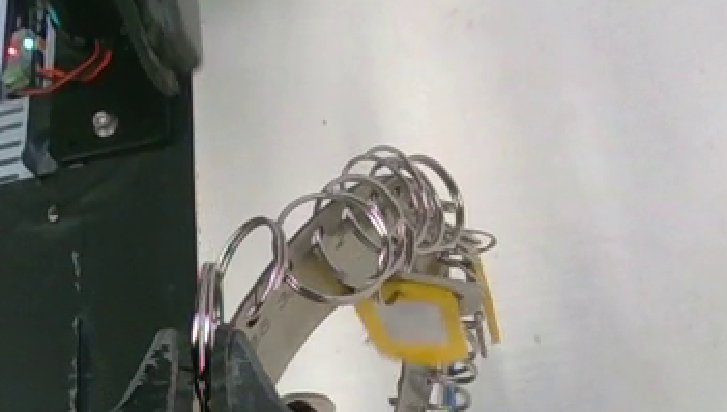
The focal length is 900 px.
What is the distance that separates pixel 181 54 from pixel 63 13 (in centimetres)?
37.3

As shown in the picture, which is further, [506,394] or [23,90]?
[23,90]

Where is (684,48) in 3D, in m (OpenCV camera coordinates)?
(0.140, -0.069, 0.428)

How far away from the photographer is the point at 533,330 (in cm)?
37.9

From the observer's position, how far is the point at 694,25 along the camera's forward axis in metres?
0.432

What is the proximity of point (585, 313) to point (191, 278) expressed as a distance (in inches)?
6.88

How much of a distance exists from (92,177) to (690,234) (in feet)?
0.927

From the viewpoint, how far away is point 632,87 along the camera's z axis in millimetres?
423

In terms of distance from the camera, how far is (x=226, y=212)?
1.417 ft

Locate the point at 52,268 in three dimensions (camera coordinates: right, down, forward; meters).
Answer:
(-0.157, 0.031, 0.434)

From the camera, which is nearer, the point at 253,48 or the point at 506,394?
the point at 506,394

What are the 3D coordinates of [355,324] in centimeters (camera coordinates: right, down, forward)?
(-0.5, 5.2, 39.3)

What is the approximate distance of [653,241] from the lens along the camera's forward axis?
0.389 meters

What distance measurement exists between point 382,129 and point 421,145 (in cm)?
2.1

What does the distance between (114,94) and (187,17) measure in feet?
1.170

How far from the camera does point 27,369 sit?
411 mm

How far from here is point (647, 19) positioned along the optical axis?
0.438 meters

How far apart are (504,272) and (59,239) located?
220 mm

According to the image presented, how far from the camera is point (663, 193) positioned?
39.8 cm

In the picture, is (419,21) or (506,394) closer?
(506,394)

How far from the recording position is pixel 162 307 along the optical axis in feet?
1.362
